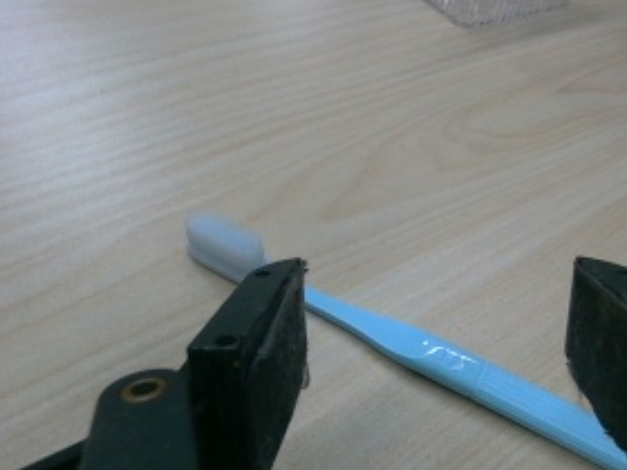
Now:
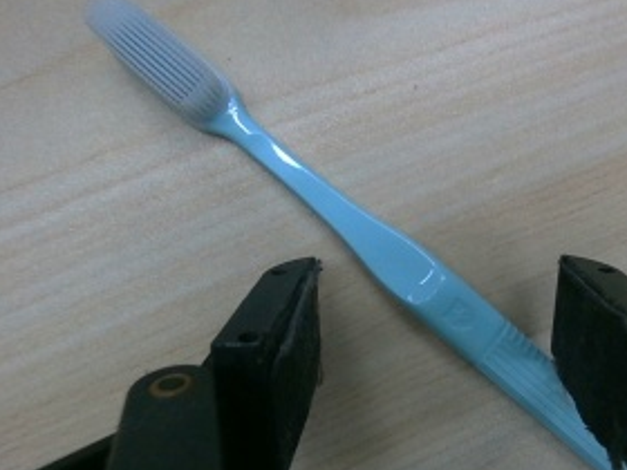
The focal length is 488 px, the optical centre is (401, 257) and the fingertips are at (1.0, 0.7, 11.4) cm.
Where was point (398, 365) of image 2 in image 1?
[413, 423]
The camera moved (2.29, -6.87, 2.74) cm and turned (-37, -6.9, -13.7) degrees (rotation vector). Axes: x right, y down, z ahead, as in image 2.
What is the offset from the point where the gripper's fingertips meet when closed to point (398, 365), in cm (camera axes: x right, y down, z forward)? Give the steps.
Same point in image 1: (413, 423)
Lens distortion: small
Corrected for the turn = (413, 423) rotated by (37, 6.9, 13.7) degrees = (473, 105)
Disparity in y = 105 - 365 = -260 px
Pixels from centre = 105 - 257 = -152 px
Depth = (focal length * move down - pixels from centre * move ahead) / disparity = (488 * (-6.87) - (-152) * 2.74) / (-260) = (-3352.56 - (-416.48)) / (-260) = -2936.08 / (-260) = 11.3 cm
Right of the camera = (x - centre x) * depth / focal length = (398 - 401) * 11.3 / 488 = -0.1 cm
Down from the camera = (y - centre y) * depth / focal length = (365 - 257) * 11.3 / 488 = 2.5 cm
From the fingertips = (right, down, depth) - fingertips = (-0.1, 2.5, 11.3) - (1.0, 0.7, 11.4) = (-1.1, 1.8, -0.1) cm
Is that point where the fingertips would close? maybe
